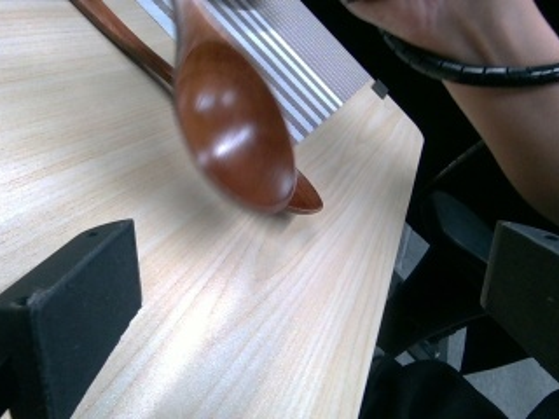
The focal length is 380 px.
real distance the spot at x=325, y=397 to the spot at x=121, y=126:
14.0 centimetres
distance to the spot at x=406, y=308 minus distance to the spot at x=189, y=205:
31.2 centimetres
depth to the spot at x=175, y=281:
13.6 centimetres
the spot at x=325, y=397 z distance from camera:
14.9 centimetres
farther from lens, the spot at x=121, y=126 or the spot at x=231, y=35:
the spot at x=231, y=35
depth at the spot at x=123, y=217:
13.7 centimetres
